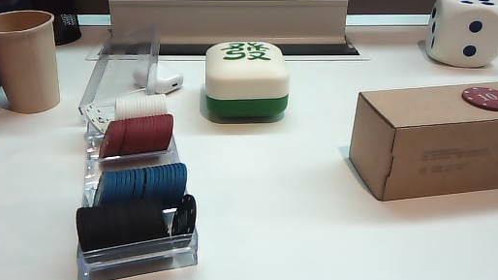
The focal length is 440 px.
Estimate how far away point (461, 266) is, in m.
0.294
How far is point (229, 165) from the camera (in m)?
0.395
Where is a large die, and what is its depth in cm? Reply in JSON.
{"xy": [469, 22], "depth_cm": 55.9}
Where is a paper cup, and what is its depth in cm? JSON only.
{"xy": [19, 40], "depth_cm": 43.1}
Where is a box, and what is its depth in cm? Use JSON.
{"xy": [421, 141], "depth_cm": 33.0}
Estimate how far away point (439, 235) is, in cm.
31.9
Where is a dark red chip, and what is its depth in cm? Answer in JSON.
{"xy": [482, 97], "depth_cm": 35.7}
